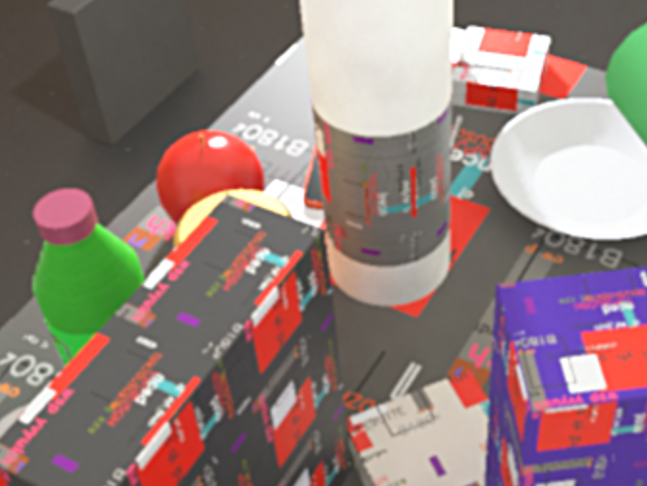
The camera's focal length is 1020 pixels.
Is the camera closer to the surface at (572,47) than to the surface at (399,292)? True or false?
False
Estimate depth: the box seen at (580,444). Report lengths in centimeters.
Approximately 42.0 cm
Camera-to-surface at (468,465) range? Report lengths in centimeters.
Approximately 59.3 cm
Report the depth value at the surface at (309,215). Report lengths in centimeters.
Approximately 78.9 cm
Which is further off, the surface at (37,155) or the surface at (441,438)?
The surface at (37,155)
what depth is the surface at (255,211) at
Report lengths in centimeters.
Approximately 49.2 cm
